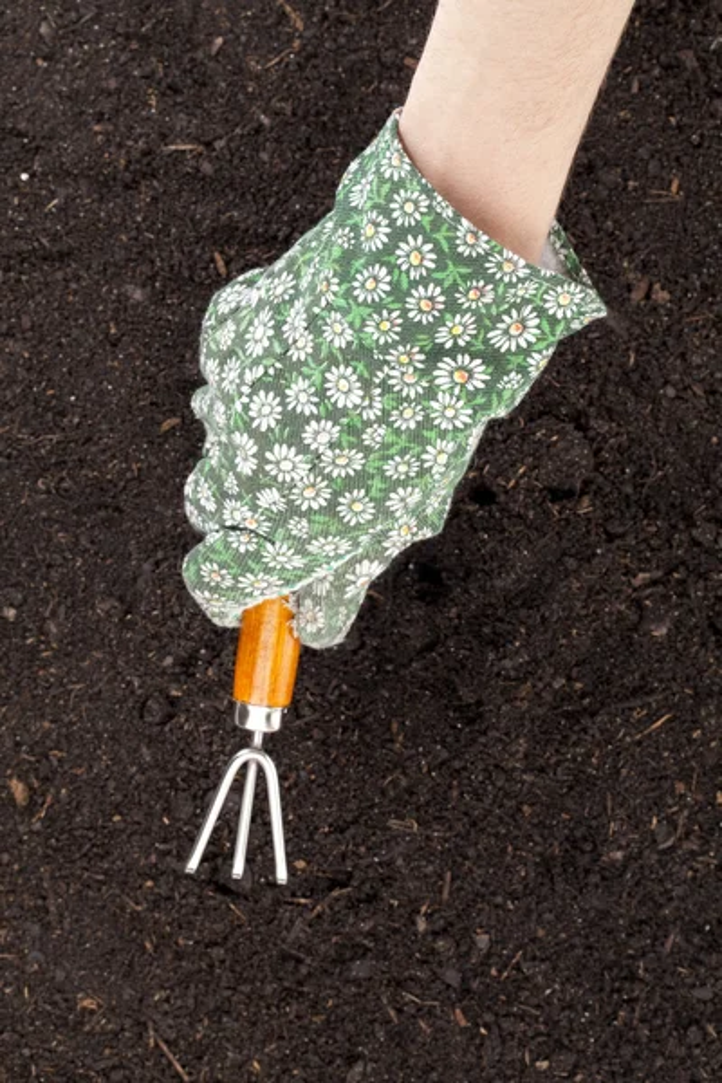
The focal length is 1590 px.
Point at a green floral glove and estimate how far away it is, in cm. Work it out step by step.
Position in the image: (360, 390)
Edges: (215, 621), (464, 221)
Apparent size = sqrt((464 - 215)**2 + (621 - 221)**2) = 471 px
True size ~ 16.9 cm
Distance = focal length * true size / apparent size = 1590 * 16.9 / 471 = 57.1 cm
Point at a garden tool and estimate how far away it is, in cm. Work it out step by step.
Position in the image: (262, 721)
Edges: (237, 876), (277, 598)
Apparent size = sqrt((277 - 237)**2 + (876 - 598)**2) = 281 px
True size ~ 11.7 cm
Distance = focal length * true size / apparent size = 1590 * 11.7 / 281 = 66.2 cm
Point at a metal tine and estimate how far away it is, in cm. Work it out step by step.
Position in the image: (246, 811)
Edges: (235, 878), (259, 733)
Apparent size = sqrt((259 - 235)**2 + (878 - 733)**2) = 147 px
True size ~ 6.1 cm
Distance = focal length * true size / apparent size = 1590 * 6.1 / 147 = 66.0 cm
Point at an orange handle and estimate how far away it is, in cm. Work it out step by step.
Position in the image: (266, 656)
Edges: (262, 704), (271, 598)
Apparent size = sqrt((271 - 262)**2 + (704 - 598)**2) = 106 px
True size ~ 4.4 cm
Distance = focal length * true size / apparent size = 1590 * 4.4 / 106 = 66.0 cm
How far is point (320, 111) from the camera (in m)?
0.759
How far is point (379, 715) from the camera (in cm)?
76.8
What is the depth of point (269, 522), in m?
0.586
